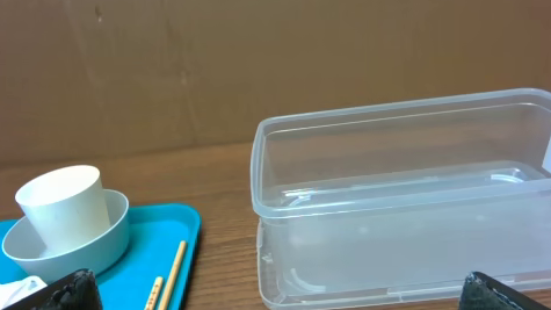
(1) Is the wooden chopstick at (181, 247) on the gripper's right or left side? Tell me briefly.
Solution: Left, no doubt.
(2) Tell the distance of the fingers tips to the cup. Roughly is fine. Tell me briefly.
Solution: Around 31 centimetres, I'd say.
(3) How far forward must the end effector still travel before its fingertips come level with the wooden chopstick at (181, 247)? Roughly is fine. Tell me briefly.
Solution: Looks like 24 centimetres.
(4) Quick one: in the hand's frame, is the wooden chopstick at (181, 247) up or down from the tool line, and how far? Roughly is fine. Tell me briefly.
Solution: Move 18 centimetres down.
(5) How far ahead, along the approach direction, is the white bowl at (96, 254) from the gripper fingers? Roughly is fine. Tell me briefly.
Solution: Roughly 21 centimetres.
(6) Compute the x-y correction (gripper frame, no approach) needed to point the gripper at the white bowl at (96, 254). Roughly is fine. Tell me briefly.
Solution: Go 17 centimetres left and 17 centimetres down.
